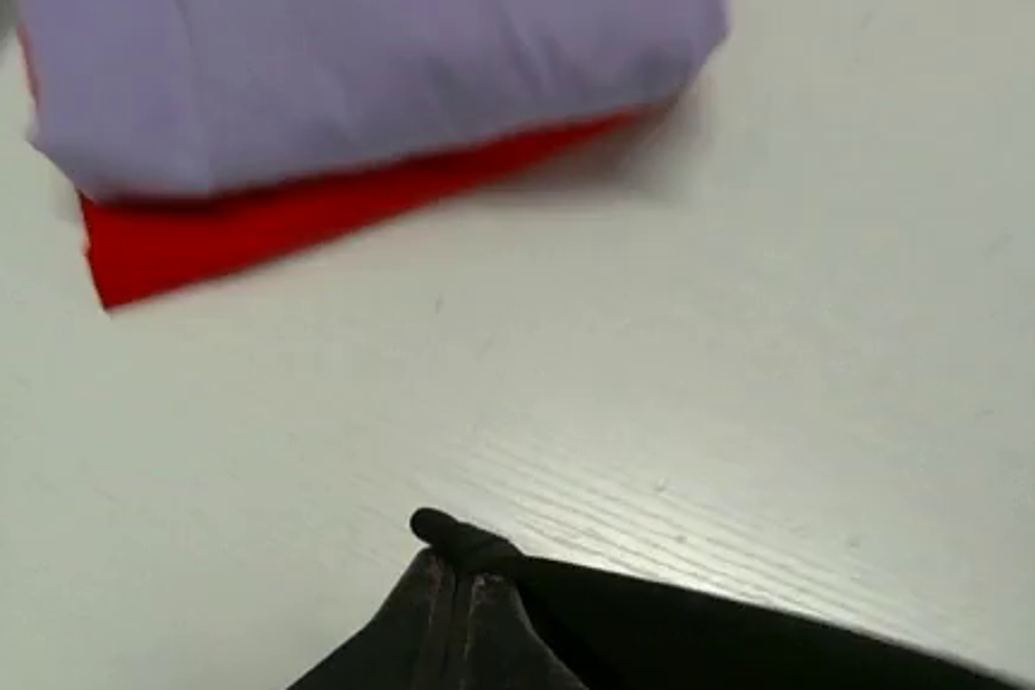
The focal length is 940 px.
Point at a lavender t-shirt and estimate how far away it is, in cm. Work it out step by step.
Position in the image: (235, 37)
Edges: (29, 40), (719, 40)
Size in the image = 719 - 29 = 690 px
True size ≈ 24.3 cm
Distance from the camera = focal length × true size / size in the image = 940 × 24.3 / 690 = 33.1 cm
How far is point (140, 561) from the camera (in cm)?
33.7
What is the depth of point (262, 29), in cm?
32.0
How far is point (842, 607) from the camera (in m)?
0.314
